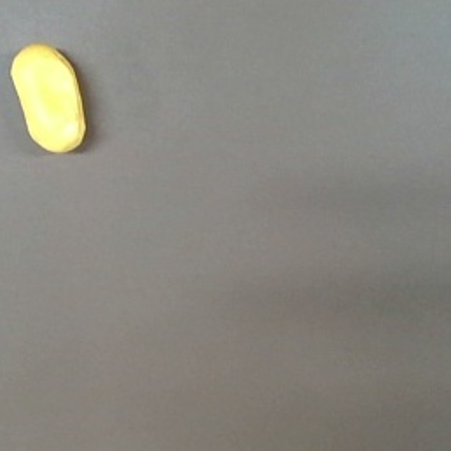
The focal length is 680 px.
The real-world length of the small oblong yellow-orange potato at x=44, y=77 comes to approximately 0.093 meters.
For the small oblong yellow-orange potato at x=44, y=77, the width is 0.052 meters.
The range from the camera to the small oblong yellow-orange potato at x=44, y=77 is 0.571 meters.
